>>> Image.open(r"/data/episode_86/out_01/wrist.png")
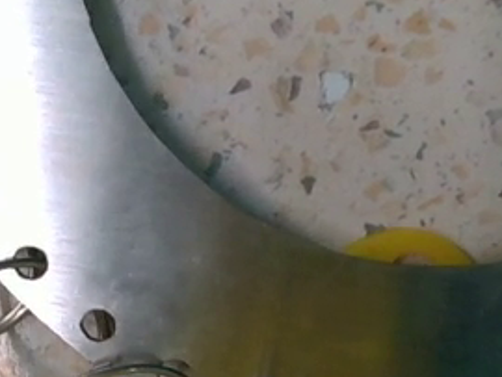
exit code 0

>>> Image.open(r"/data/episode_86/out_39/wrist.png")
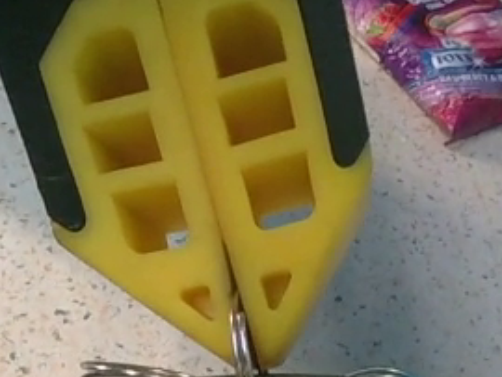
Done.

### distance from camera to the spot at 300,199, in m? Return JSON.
{"answer_m": 0.117}

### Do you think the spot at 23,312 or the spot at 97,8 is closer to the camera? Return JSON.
{"answer": "spot at 97,8"}

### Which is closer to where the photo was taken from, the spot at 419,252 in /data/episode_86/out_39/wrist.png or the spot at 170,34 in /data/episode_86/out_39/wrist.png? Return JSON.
{"answer": "spot at 170,34 in /data/episode_86/out_39/wrist.png"}

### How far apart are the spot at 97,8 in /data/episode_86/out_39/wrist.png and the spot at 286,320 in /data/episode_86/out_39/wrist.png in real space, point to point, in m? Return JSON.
{"answer_m": 0.055}

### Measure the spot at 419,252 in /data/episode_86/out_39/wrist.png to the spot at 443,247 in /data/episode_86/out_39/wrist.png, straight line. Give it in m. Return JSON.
{"answer_m": 0.015}

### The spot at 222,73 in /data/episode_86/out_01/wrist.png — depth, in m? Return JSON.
{"answer_m": 0.091}

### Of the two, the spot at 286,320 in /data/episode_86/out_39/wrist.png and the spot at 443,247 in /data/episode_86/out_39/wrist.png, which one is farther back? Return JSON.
{"answer": "spot at 443,247 in /data/episode_86/out_39/wrist.png"}

